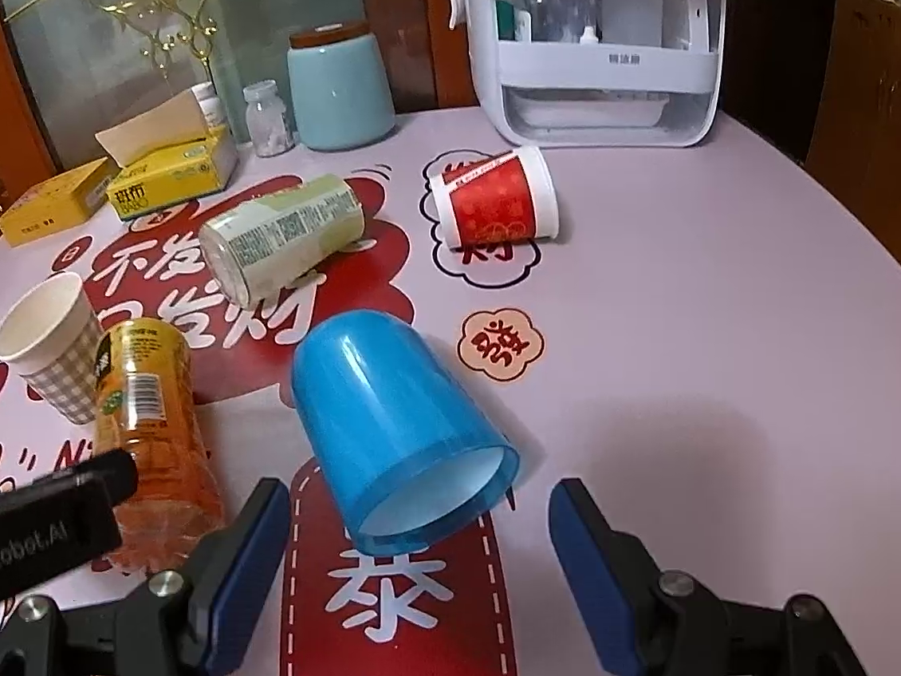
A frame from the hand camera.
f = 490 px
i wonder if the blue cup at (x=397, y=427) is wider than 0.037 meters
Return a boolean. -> true
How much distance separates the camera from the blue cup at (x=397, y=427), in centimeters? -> around 17.4 centimeters
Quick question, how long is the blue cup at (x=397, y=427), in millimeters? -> around 112 millimeters
